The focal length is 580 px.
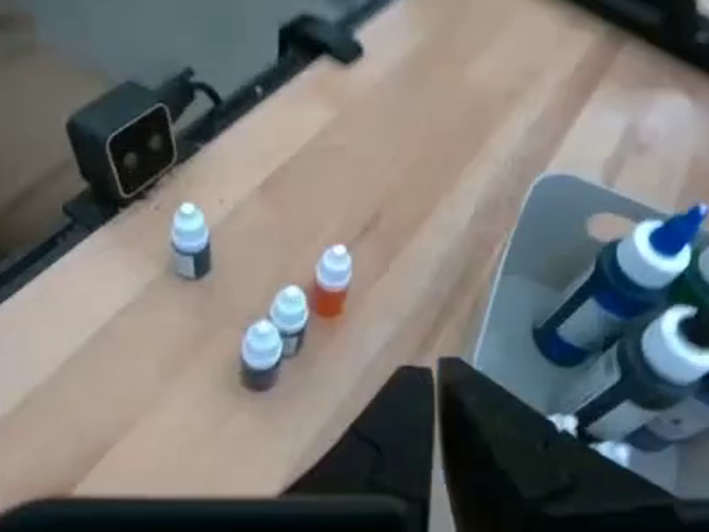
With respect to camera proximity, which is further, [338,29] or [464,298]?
[338,29]

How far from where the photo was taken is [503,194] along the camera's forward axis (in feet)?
1.260

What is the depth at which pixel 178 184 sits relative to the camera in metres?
0.341

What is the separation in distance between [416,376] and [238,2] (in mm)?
1941

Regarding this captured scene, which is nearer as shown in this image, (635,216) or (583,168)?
(635,216)

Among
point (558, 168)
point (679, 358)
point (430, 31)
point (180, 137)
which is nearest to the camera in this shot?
point (679, 358)

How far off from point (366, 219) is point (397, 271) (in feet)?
0.130

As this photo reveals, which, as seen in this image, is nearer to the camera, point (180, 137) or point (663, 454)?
point (663, 454)

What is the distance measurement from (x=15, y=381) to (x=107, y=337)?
1.65 inches

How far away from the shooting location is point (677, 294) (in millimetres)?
248

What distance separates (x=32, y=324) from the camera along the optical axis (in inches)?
10.94

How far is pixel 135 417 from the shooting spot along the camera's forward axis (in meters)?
0.261

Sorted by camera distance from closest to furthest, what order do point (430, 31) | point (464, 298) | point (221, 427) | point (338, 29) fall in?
point (221, 427), point (464, 298), point (338, 29), point (430, 31)

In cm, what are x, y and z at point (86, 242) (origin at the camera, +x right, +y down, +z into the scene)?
(-14.0, -1.2, 30.8)

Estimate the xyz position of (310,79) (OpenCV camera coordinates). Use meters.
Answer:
(-0.031, -0.133, 0.416)

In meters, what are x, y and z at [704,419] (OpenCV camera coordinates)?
(0.162, 0.071, 0.257)

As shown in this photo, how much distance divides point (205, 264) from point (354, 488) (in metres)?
0.256

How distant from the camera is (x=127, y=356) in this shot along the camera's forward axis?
27.7 centimetres

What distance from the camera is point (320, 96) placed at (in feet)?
1.336

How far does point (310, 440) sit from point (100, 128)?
181 millimetres

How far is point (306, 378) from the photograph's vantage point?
28.6cm

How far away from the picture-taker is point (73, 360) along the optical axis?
27.1 cm

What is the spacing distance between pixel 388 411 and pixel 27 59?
693mm
